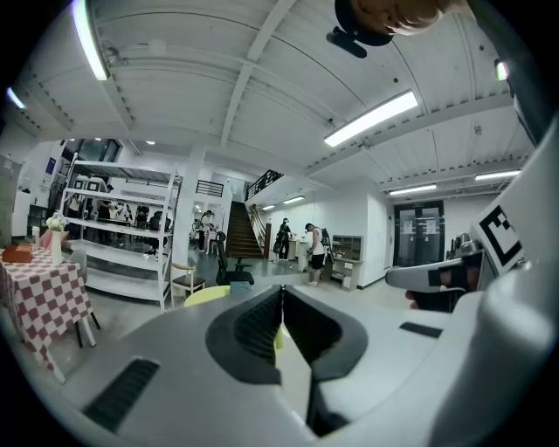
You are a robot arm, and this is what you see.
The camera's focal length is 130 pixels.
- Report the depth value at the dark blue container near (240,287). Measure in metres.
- 0.86 m
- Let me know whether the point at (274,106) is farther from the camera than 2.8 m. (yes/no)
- no
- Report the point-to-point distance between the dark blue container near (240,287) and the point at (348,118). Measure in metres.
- 2.21 m
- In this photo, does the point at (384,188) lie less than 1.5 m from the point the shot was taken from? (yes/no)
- no
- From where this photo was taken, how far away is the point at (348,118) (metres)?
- 1.31 m
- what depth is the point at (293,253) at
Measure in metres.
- 4.43 m
